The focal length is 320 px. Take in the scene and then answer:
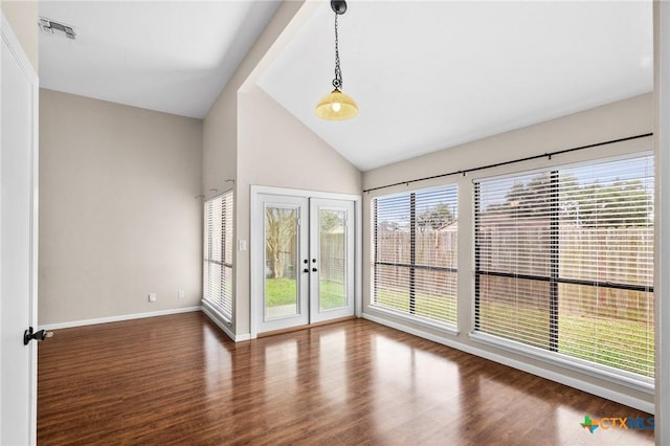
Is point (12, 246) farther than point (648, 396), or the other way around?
point (648, 396)

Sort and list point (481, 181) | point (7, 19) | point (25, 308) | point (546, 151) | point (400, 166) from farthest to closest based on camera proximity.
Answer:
point (400, 166), point (481, 181), point (546, 151), point (25, 308), point (7, 19)

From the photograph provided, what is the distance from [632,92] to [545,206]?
1.15 metres

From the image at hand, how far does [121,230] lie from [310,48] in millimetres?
4252

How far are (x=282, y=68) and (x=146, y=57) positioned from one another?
1.70 metres

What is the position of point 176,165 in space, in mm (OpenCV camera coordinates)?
(-2892, -1040, 5797)

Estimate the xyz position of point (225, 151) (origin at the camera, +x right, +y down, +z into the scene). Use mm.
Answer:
(-1655, -1085, 4809)

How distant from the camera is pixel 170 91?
4918mm

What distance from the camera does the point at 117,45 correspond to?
3723mm

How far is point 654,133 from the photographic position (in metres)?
0.75

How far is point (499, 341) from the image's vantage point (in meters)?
3.55

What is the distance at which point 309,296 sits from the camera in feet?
16.3

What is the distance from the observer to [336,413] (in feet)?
8.47

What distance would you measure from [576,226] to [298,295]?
3.56 metres

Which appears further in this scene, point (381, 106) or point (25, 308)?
point (381, 106)

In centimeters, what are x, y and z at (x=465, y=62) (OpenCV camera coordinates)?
(123, -151, 300)

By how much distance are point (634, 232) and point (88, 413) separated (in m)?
4.77

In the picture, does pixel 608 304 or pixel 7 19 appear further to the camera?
pixel 608 304

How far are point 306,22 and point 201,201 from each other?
4.01m

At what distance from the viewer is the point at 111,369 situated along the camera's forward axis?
3420 mm

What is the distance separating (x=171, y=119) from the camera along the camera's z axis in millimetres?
5770

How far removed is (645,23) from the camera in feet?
7.30

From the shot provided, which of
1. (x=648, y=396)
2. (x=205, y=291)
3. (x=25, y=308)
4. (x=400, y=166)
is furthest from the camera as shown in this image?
(x=205, y=291)
